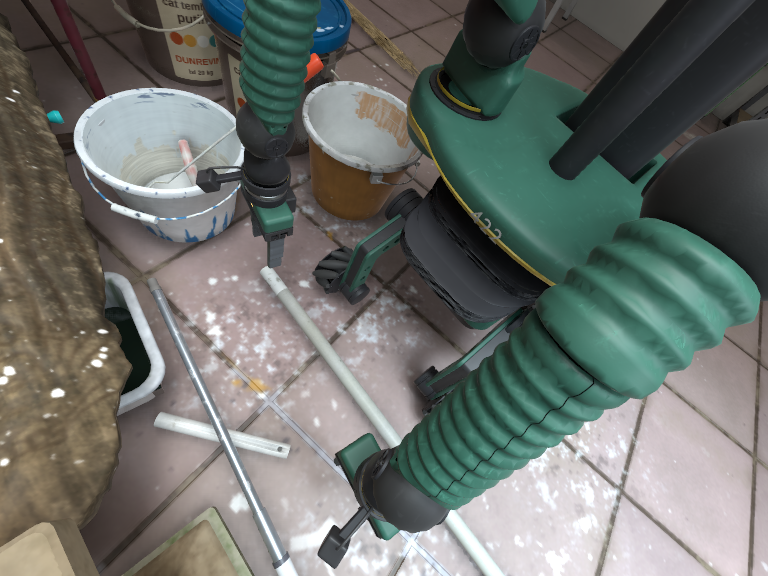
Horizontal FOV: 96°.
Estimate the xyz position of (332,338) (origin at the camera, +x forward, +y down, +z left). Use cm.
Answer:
(83.5, 12.2, 12.4)

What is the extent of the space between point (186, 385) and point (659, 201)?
789mm

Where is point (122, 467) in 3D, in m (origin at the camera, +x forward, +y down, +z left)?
(0.612, 0.317, 0.462)

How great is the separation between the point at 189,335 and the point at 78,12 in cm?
118.7

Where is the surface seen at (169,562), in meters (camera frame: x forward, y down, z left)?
(0.527, 0.418, 0.327)

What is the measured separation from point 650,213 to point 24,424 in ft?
1.848

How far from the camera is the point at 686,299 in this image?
16.2 centimetres

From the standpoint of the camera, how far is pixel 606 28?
7.835 ft

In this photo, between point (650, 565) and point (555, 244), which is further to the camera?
point (650, 565)

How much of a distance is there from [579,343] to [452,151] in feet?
1.300

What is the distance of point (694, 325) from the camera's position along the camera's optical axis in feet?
0.542

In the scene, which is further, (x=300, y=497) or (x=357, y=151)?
(x=357, y=151)

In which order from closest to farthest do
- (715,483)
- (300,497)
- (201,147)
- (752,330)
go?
(300,497)
(201,147)
(715,483)
(752,330)

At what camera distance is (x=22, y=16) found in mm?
1033

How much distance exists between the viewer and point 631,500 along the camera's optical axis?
33.66 inches

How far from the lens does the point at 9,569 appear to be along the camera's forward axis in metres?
0.217

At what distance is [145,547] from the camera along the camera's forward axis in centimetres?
57.2

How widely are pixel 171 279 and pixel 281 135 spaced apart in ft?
1.775

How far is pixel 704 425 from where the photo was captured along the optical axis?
1.030 m

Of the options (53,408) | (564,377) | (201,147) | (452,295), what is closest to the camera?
(564,377)

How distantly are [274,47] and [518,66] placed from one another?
346 mm

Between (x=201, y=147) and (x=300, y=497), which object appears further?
(x=201, y=147)

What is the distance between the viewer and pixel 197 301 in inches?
30.87
